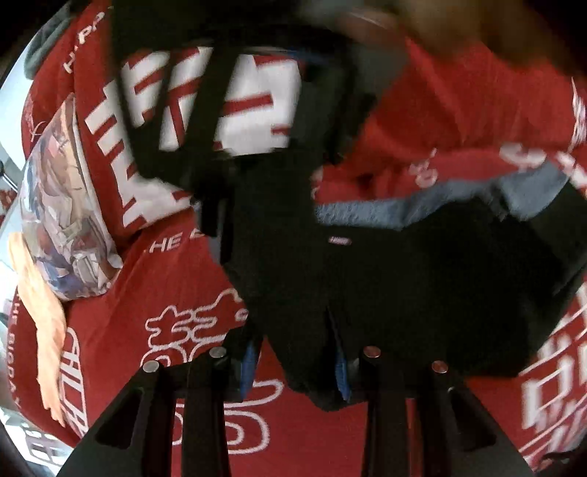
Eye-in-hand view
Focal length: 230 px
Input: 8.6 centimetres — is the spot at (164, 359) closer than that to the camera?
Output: nope
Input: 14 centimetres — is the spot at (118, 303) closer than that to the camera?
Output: nope
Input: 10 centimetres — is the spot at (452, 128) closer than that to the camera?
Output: nope
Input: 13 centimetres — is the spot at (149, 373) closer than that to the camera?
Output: yep
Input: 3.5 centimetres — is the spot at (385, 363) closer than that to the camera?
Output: nope
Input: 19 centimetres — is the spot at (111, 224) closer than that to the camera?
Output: nope
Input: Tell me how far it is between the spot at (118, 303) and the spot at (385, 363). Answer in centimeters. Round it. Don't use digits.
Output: thirty-seven centimetres
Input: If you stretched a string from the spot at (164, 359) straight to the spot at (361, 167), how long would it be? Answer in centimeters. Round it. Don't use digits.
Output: thirty-six centimetres
